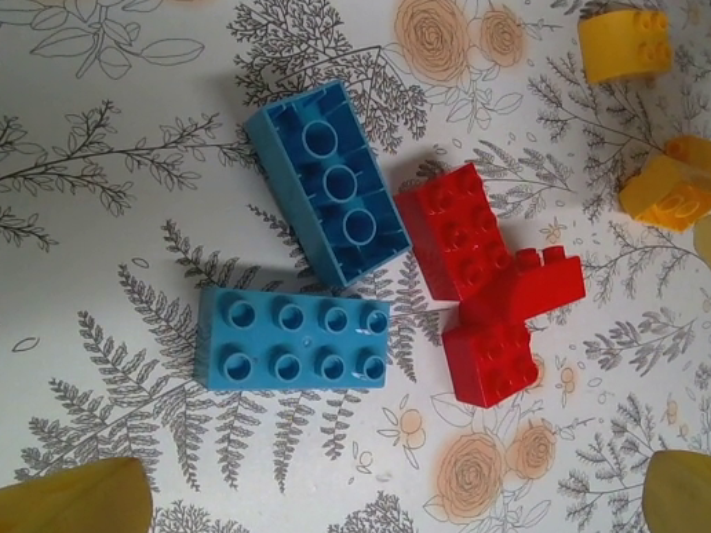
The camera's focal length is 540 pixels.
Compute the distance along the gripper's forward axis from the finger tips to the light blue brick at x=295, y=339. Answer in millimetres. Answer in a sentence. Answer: I'd say 81 millimeters.
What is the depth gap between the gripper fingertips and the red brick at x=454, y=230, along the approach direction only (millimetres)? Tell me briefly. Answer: About 126 millimeters along the axis.
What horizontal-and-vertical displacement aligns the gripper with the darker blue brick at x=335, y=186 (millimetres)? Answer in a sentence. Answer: You'd go 20 millimeters to the left and 20 millimeters up.
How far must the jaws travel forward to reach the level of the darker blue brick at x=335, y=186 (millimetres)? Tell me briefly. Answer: Around 114 millimeters forward.
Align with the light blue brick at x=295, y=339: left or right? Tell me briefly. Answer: Left, no doubt.
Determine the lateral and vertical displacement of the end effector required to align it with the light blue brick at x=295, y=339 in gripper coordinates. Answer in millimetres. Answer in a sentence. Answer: The in-plane displacement from the gripper axis to the light blue brick at x=295, y=339 amounts to 32 millimeters to the left and 22 millimeters down.
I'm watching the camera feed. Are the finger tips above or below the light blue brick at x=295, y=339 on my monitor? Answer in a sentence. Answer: In the image, the finger tips are below the light blue brick at x=295, y=339.
